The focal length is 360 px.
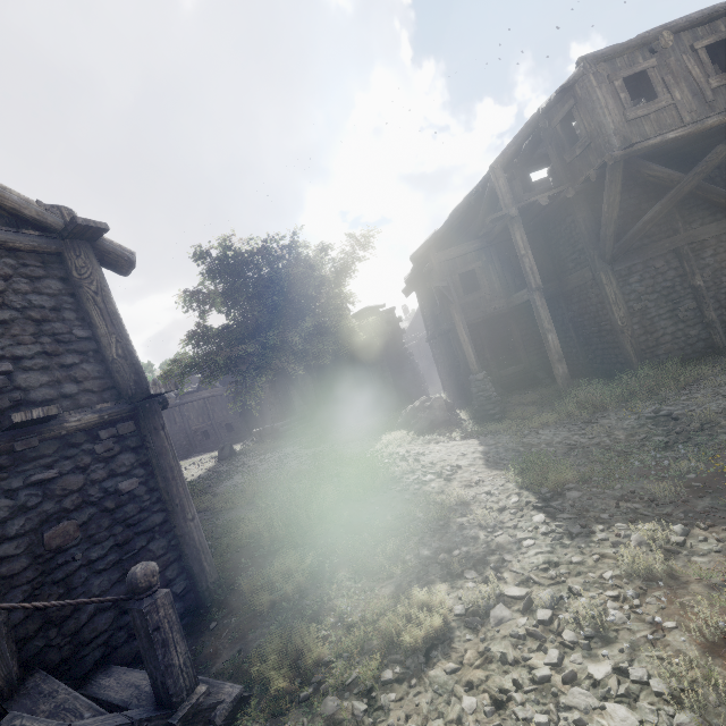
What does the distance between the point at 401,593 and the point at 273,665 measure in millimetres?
1651

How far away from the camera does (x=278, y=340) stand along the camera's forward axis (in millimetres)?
16703

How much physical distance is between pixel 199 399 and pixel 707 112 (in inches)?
1469

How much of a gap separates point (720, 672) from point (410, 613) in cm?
278

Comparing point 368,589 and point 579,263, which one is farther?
point 579,263

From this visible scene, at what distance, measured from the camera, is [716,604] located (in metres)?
3.30

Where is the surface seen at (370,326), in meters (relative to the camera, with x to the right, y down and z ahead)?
(0.46, -2.31, 22.70)

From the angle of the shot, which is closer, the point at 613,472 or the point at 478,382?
the point at 613,472

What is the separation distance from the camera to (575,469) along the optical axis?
681 cm

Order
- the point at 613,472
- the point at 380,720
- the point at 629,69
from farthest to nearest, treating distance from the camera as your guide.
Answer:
1. the point at 629,69
2. the point at 613,472
3. the point at 380,720

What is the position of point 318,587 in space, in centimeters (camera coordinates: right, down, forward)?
(-70, 351, 568)

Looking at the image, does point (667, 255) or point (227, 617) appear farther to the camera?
point (667, 255)

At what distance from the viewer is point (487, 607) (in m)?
4.08

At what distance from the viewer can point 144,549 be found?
5.59 metres

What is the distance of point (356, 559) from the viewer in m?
5.93

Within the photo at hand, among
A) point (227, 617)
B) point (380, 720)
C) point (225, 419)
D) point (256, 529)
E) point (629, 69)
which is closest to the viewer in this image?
point (380, 720)

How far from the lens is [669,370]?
10.2 m

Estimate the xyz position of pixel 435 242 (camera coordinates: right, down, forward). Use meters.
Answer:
(2.97, -4.98, 14.98)

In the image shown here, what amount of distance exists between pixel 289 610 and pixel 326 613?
0.62m

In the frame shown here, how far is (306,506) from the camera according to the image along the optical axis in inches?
301

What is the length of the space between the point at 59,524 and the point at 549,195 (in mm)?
14960

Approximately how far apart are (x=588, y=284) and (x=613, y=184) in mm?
3399

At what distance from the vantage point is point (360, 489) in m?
7.93
